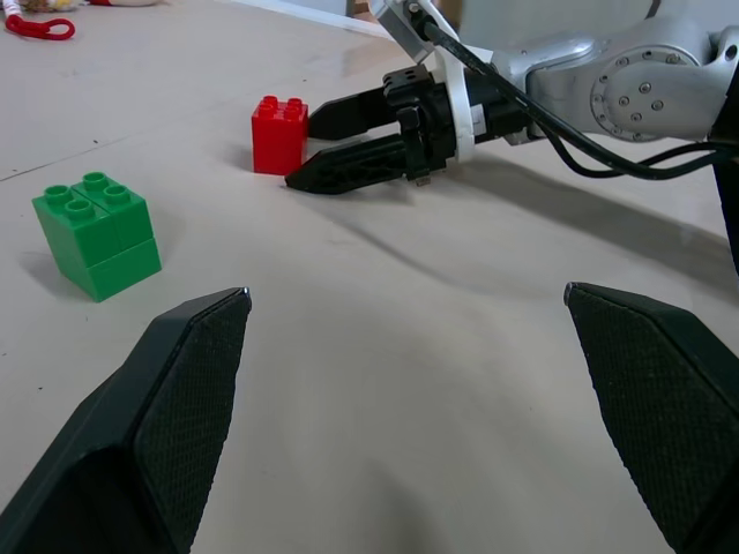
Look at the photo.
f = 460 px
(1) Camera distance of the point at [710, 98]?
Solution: 0.23 m.
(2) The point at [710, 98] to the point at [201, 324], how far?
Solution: 0.27 m.
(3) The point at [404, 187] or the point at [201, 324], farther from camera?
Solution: The point at [404, 187].
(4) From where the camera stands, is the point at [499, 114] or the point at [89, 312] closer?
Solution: The point at [89, 312].
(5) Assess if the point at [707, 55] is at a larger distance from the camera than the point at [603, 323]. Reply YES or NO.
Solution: YES.
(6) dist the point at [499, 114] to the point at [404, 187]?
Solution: 0.07 m.
